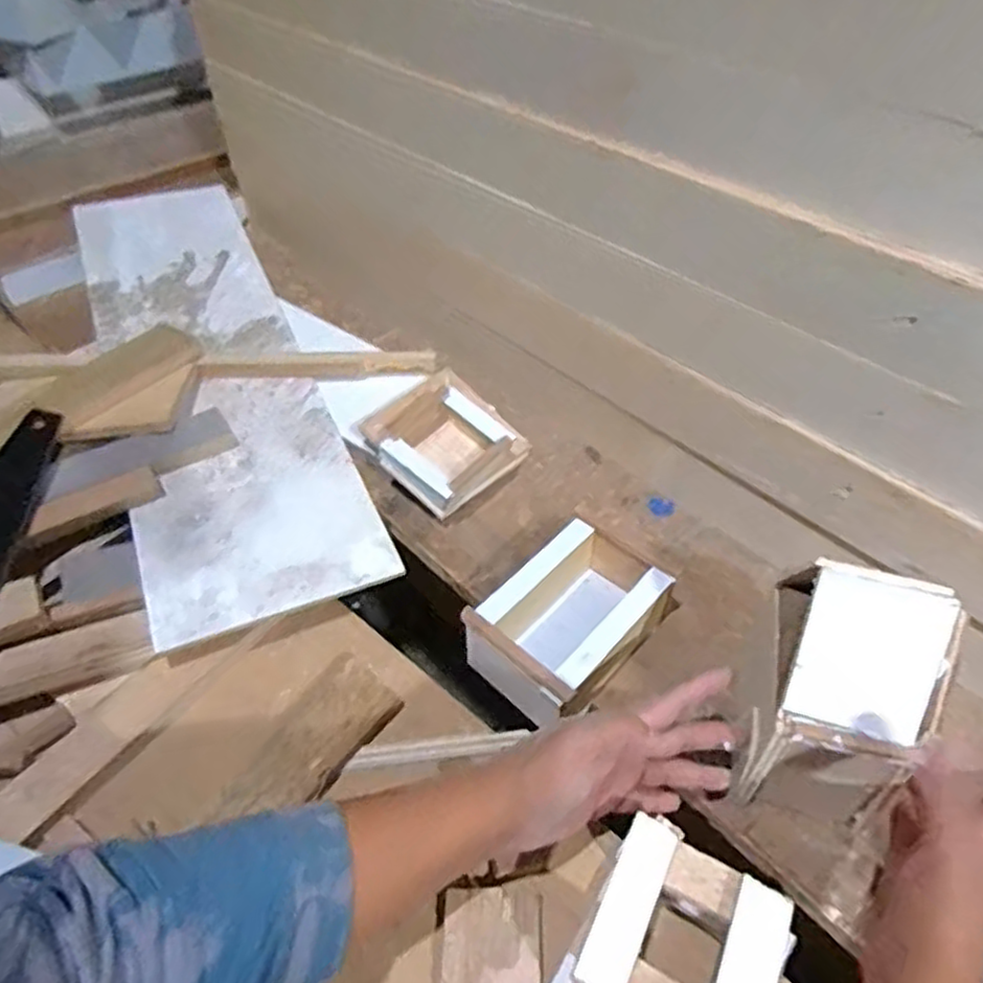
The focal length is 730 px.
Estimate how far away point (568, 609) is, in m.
0.525
